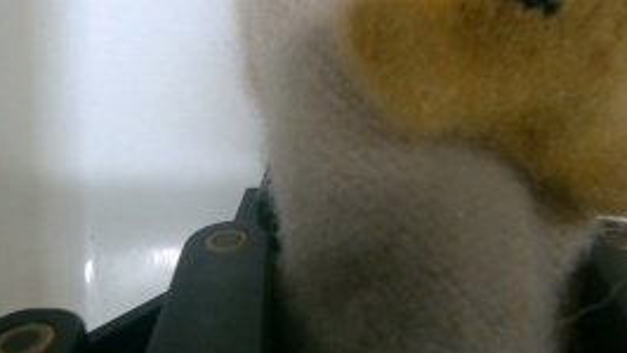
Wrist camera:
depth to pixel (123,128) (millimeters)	124
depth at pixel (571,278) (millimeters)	69
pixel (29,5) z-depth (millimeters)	118
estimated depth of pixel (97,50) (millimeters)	121
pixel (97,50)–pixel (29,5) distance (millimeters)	17
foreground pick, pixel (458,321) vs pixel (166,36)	pixel (458,321)
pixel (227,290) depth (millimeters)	70
